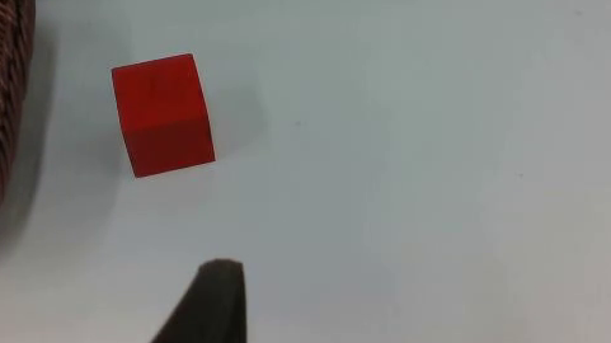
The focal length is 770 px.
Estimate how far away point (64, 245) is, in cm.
43.6
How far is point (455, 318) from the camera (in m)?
0.404
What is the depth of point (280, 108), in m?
0.496
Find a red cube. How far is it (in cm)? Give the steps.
Position in the image: (159, 95)
Edge pixels: (152, 62), (173, 169)
Apparent size = sqrt((173 - 152)^2 + (169 - 62)^2) = 109 px
Real size: about 6.5 cm
Distance from the camera = focal length * real size / apparent size = 770 * 6.5 / 109 = 45.9 cm
